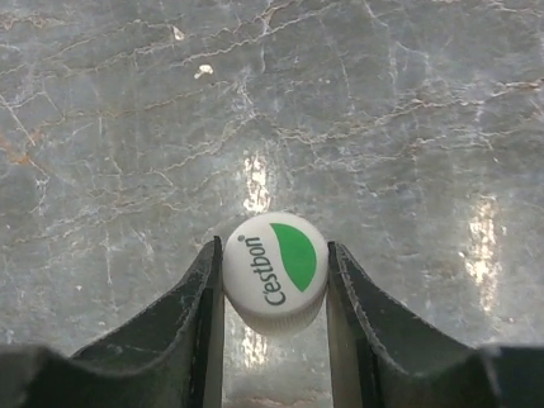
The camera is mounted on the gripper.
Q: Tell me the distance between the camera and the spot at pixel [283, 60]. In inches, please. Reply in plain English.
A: The spot at pixel [283, 60] is at a depth of 10.1 inches.
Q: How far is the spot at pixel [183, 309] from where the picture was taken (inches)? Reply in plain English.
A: The camera is separated from the spot at pixel [183, 309] by 3.7 inches.
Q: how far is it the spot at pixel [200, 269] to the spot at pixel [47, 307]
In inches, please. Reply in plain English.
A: The spot at pixel [47, 307] lies at a distance from the spot at pixel [200, 269] of about 9.3 inches.
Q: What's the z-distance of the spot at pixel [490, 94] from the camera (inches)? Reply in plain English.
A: The distance from the camera to the spot at pixel [490, 94] is 9.0 inches.
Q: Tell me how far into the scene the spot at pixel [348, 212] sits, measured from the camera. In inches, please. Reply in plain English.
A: The estimated depth of the spot at pixel [348, 212] from the camera is 10.1 inches.
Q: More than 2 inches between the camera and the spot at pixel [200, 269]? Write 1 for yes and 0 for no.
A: 1
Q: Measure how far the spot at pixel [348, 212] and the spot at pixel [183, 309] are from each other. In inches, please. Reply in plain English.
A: The distance separating the spot at pixel [348, 212] and the spot at pixel [183, 309] is roughly 6.7 inches.
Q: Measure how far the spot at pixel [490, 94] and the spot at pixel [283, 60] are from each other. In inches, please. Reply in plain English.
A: Going straight from the spot at pixel [490, 94] to the spot at pixel [283, 60] covers 4.1 inches.
